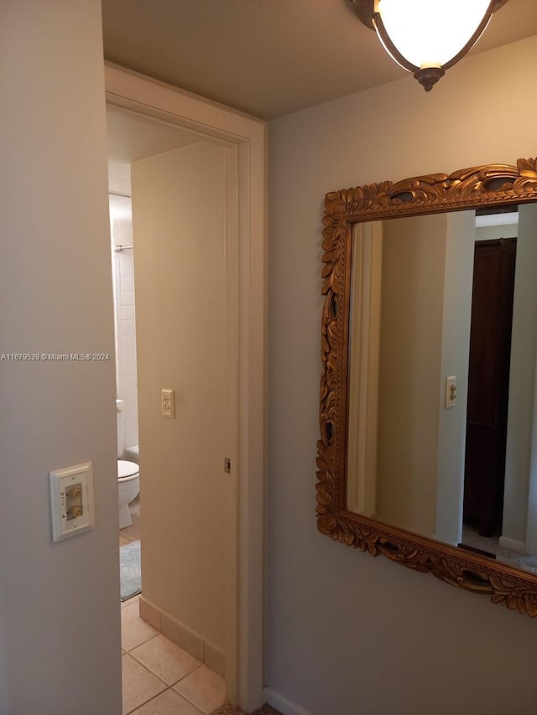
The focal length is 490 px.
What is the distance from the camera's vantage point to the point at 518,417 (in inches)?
51.2

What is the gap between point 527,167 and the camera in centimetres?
119

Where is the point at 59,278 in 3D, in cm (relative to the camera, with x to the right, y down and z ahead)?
(-40, -15, 94)

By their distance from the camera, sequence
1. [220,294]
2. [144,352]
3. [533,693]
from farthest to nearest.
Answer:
[144,352] > [220,294] > [533,693]

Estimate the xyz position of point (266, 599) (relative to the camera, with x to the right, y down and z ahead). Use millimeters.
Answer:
(-8, 954, 1940)

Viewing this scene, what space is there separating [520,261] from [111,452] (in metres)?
1.09

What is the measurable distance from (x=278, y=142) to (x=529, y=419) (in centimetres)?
122

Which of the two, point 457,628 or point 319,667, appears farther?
point 319,667

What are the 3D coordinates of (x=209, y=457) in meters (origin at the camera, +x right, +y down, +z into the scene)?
(-0.25, 0.43, 2.11)

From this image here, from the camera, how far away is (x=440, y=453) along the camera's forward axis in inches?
56.6

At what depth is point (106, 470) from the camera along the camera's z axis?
3.43 ft

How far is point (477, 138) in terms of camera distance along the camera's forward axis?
1.30 meters

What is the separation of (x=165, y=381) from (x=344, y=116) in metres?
1.35

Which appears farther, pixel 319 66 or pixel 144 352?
pixel 144 352

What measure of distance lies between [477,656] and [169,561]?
1.47 meters

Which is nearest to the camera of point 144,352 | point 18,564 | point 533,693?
point 18,564

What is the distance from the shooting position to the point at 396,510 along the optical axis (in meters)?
1.52

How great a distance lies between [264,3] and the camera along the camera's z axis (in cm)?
104

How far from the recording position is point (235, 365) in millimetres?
1838

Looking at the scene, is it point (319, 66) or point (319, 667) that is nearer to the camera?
point (319, 66)

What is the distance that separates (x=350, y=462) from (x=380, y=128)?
3.45ft

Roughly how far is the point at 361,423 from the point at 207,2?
3.91ft

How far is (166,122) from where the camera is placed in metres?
1.52
